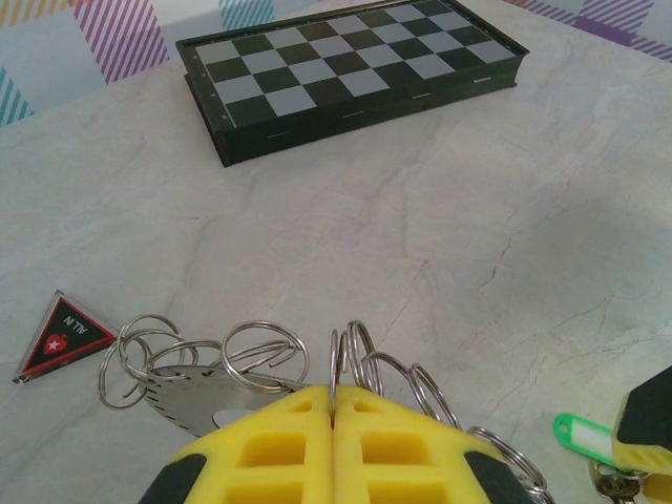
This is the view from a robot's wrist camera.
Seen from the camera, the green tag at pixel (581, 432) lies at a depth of 10.0 in.
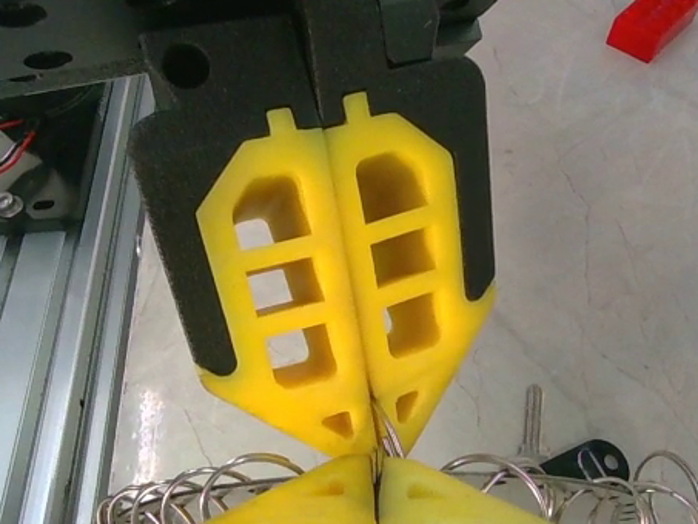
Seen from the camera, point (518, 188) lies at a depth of 12.8 in.
